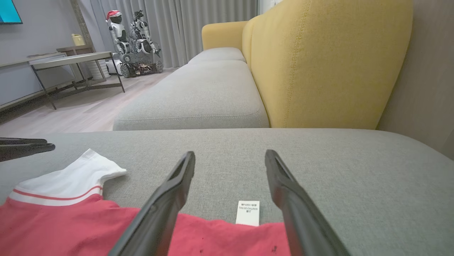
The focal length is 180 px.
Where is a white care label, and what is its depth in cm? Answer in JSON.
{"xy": [248, 213], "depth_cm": 20.1}
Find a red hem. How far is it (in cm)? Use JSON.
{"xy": [220, 238], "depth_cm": 17.7}
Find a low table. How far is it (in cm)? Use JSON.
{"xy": [75, 60], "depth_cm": 167.0}
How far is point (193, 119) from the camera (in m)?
0.573
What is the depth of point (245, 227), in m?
0.183
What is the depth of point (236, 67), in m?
1.142
